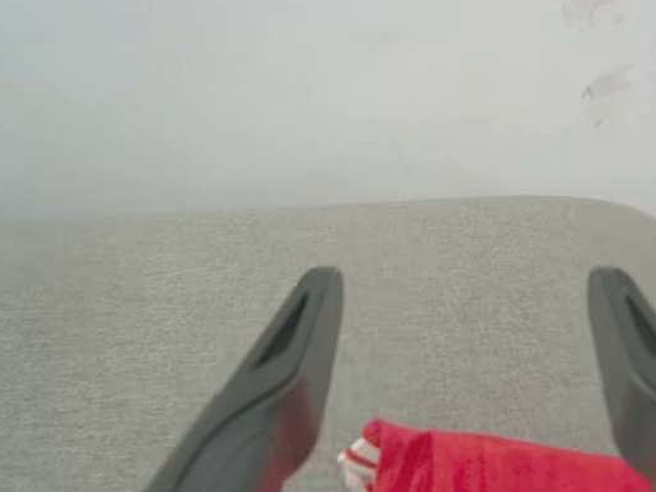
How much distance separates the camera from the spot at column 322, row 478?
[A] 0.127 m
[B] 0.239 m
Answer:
B
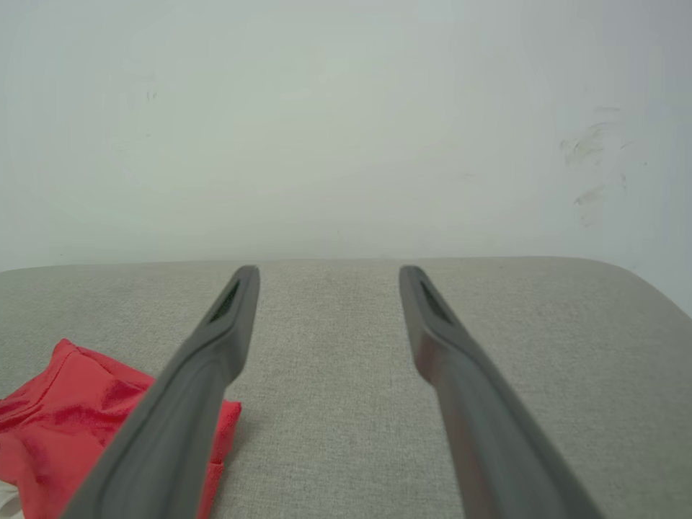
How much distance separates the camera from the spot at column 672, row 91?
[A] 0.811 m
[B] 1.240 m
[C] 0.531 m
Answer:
C
